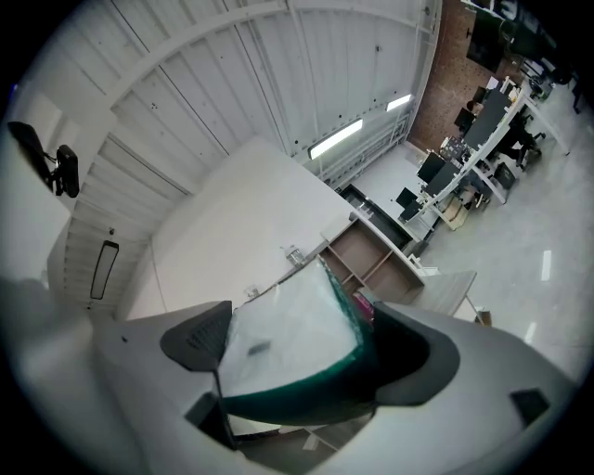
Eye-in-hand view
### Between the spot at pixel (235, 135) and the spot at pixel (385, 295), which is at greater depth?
the spot at pixel (235, 135)

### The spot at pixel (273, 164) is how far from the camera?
approx. 1.21 m

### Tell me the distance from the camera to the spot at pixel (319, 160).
approx. 2.27 m

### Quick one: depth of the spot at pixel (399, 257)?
approx. 0.67 m

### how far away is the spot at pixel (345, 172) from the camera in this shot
approx. 3.64 m

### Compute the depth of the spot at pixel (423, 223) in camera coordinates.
approx. 3.13 m

